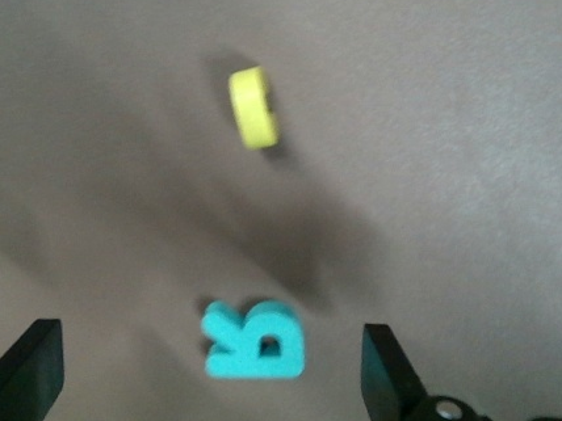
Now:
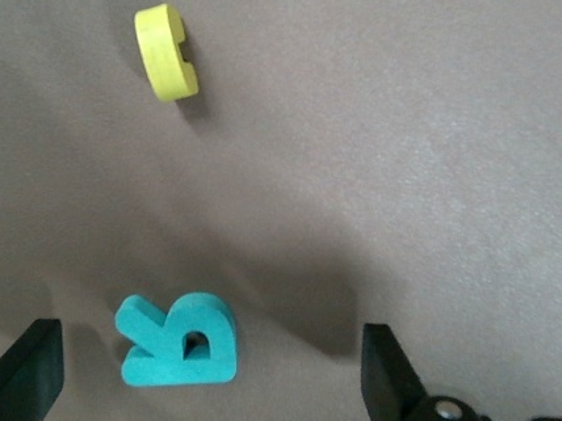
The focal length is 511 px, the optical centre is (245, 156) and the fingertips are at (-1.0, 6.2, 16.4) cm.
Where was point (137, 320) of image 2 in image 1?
[219, 323]
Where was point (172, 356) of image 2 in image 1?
[249, 354]
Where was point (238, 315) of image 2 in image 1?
[306, 321]
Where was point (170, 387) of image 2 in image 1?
[245, 379]
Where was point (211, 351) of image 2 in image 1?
[282, 351]
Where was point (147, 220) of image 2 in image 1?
[233, 240]
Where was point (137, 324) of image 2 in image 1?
[218, 326]
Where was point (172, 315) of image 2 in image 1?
[249, 320]
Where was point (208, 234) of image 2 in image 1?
[283, 252]
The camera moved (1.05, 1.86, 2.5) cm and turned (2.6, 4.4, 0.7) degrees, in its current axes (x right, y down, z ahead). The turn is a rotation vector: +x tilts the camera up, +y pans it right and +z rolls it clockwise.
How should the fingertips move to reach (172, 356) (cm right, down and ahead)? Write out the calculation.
In image 1: (249, 354)
Lens distortion: small
Corrected for the turn = (249, 354) rotated by (-2.6, -4.4, -0.7) degrees = (212, 382)
Parallax in x = 212 − 172 = 40 px
Pixels from centre = 212 − 245 = -33 px
Depth = (focal length × move right − pixels from centre × move ahead) ÷ parallax = (511 × 1.05 − (-33) × 2.5) ÷ 40 = (536.55 − (-82.5)) ÷ 40 = 619.05 ÷ 40 = 15.5 cm
Right of the camera = (x − centre x) × depth ÷ focal length = (172 − 245) × 15.5 ÷ 511 = -2.2 cm
Down from the camera = (y − centre y) × depth ÷ focal length = (356 − 156) × 15.5 ÷ 511 = 6.1 cm
Offset = (right, down, depth) − fingertips = (-2.2, 6.1, 15.5) − (-1.0, 6.2, 16.4) = (-1.2, -0.1, -0.9) cm
Would the fingertips close on that exact spot? yes
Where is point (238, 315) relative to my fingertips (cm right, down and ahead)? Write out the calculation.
In image 1: (306, 321)
Lens distortion: small
Corrected for the turn = (306, 321) rotated by (-2.6, -4.4, -0.7) degrees = (269, 345)
Parallax in x = 269 − 238 = 31 px
Pixels from centre = 269 − 245 = 24 px
Depth = (focal length × move right − pixels from centre × move ahead) ÷ parallax = (511 × 1.05 − 24 × 2.5) ÷ 31 = (536.55 − 60) ÷ 31 = 476.55 ÷ 31 = 15.4 cm
Right of the camera = (x − centre x) × depth ÷ focal length = (238 − 245) × 15.4 ÷ 511 = -0.2 cm
Down from the camera = (y − centre y) × depth ÷ focal length = (315 − 156) × 15.4 ÷ 511 = 4.8 cm
Offset = (right, down, depth) − fingertips = (-0.2, 4.8, 15.4) − (-1.0, 6.2, 16.4) = (0.8, -1.4, -1.0) cm
Would the fingertips close on that exact spot? maybe
